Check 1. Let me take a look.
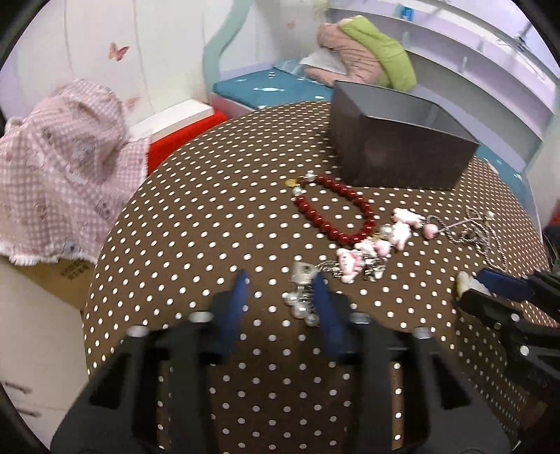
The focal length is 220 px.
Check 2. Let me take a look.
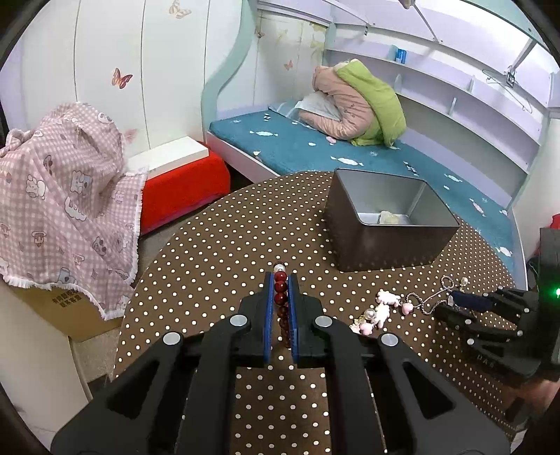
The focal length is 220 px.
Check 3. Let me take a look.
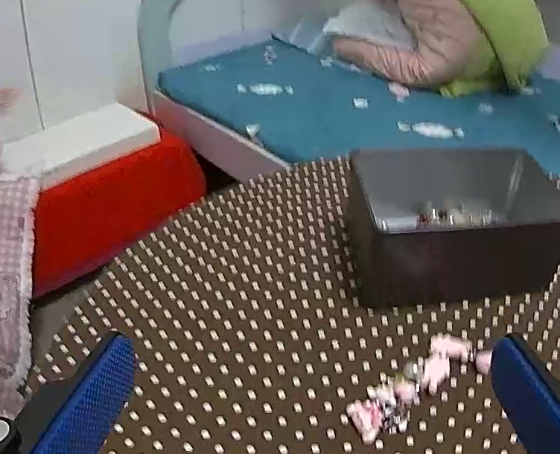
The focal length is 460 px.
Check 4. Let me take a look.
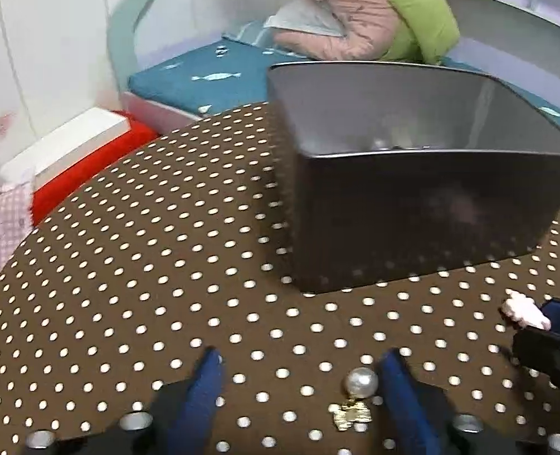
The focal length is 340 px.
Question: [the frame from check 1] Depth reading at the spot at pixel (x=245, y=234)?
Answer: About 0.149 m from the camera.

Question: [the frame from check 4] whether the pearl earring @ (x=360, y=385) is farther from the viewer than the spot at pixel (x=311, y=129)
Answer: No.

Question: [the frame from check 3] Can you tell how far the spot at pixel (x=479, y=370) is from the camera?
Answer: Depth: 0.242 m.

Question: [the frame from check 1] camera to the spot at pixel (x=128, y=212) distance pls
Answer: The spot at pixel (x=128, y=212) sits about 0.160 m away.

